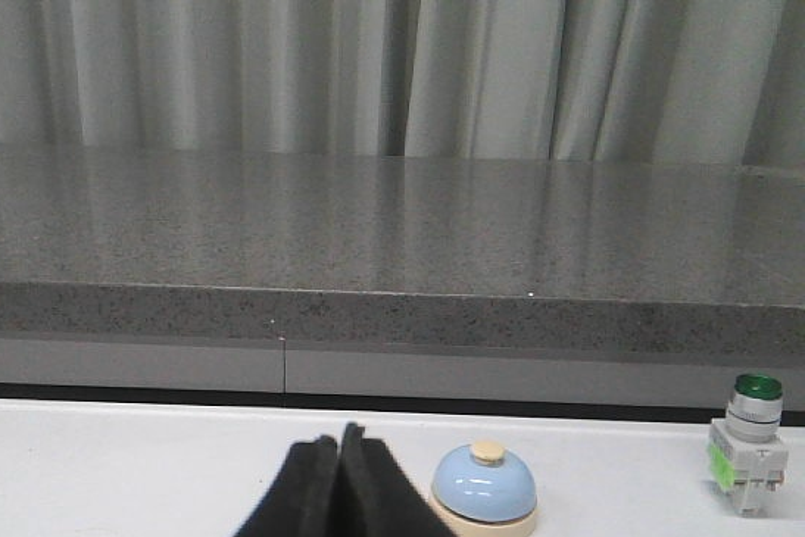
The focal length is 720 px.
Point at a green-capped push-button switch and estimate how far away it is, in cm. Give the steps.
Position in the image: (749, 464)
Edges: (747, 374), (747, 517)
Span in the image = 517 - 374 = 143 px
Real span ≈ 8.8 cm
Distance from the camera = focal length × real span / span in the image = 720 × 8.8 / 143 = 44.3 cm
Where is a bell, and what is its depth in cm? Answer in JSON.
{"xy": [484, 493], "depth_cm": 40.7}
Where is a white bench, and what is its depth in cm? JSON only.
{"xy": [40, 514], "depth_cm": 42.9}
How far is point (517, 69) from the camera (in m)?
1.013
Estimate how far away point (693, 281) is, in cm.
53.8
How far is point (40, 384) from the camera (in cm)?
56.9
